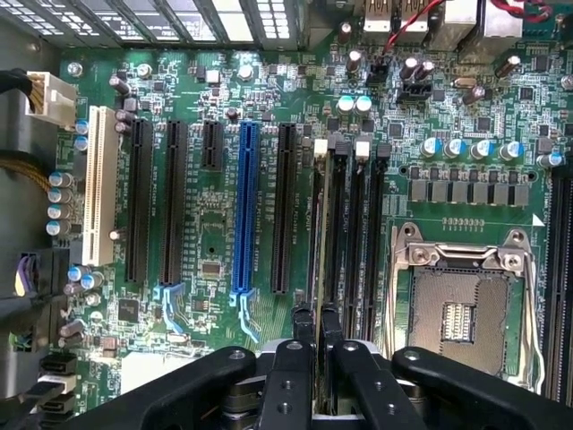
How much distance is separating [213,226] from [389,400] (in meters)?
0.140

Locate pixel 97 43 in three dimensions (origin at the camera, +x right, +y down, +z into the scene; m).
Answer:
(-0.106, -0.099, 0.196)

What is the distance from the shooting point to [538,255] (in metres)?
0.183

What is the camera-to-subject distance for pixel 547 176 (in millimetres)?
183

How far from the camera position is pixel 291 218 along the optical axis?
191 mm

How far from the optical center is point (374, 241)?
187mm

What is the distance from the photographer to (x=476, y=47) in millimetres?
169

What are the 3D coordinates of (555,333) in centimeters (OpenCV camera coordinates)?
(14.0, 6.0, 18.1)

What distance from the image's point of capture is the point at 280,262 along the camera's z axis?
18.8 centimetres

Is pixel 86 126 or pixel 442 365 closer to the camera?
pixel 442 365

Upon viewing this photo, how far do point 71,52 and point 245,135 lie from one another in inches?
4.60

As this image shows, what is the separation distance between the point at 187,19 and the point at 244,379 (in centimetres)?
16.4

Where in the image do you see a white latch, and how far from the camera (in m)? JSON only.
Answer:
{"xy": [320, 148], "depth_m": 0.174}

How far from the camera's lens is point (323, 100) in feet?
0.630

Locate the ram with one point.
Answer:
(319,261)

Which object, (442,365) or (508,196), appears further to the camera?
(508,196)

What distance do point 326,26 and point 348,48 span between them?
0.017m

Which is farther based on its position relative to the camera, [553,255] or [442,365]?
[553,255]

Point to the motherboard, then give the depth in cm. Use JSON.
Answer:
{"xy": [216, 261], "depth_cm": 19.7}

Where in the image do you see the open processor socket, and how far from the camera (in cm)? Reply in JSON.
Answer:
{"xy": [461, 314], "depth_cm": 18.5}

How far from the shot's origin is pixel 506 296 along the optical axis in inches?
7.22
